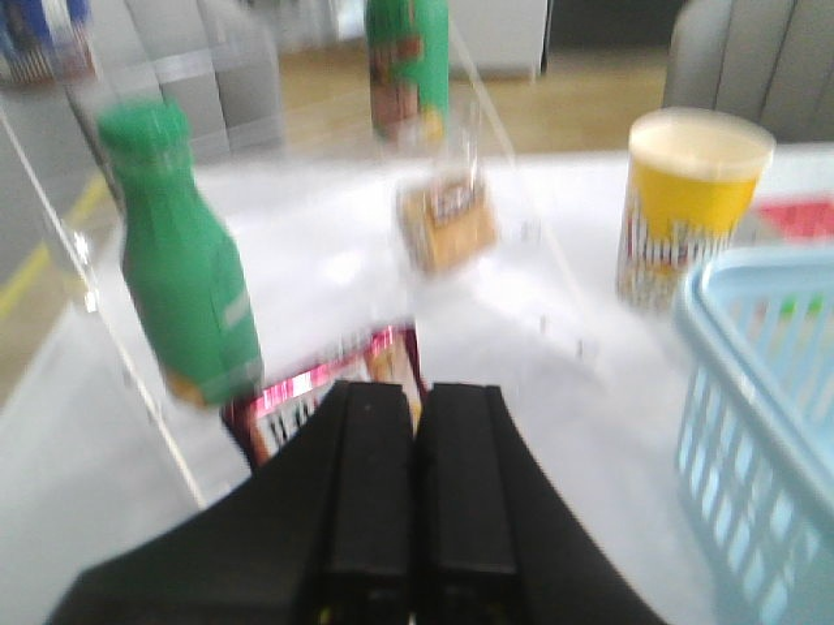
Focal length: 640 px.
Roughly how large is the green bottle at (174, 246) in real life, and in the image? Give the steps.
Physical size ≈ 18.8 cm
Opposite edges: (122, 105), (230, 398)
Size in the image = √((230 − 122)² + (398 − 105)²) = 312 px
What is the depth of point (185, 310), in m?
0.367
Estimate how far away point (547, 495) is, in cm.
8.5
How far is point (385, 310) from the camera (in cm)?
66.1
